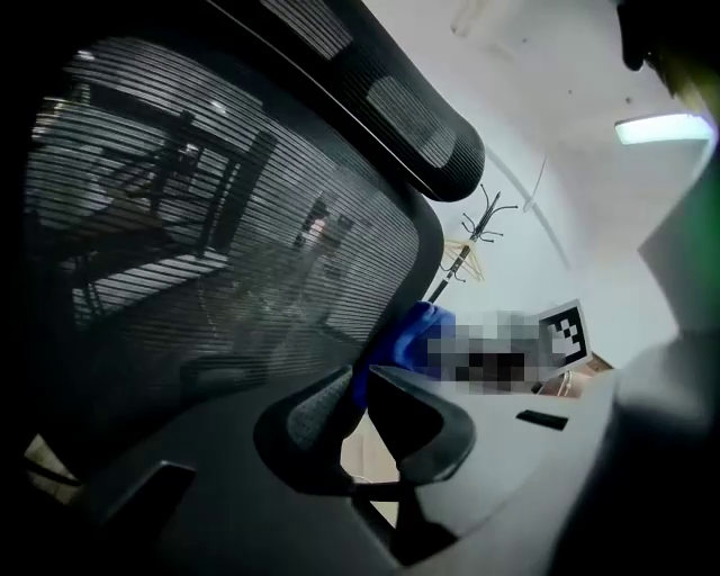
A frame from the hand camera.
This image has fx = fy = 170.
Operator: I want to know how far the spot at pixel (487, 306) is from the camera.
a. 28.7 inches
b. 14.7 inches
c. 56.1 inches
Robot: c
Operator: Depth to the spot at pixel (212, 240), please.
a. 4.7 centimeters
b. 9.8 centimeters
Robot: b
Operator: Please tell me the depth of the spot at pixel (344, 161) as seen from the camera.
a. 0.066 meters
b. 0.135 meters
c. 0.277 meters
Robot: b
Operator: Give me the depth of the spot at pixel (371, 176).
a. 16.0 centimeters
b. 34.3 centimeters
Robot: a
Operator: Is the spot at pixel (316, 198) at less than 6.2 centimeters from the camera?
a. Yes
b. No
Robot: b
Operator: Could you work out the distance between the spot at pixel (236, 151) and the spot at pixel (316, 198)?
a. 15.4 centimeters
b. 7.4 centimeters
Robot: b
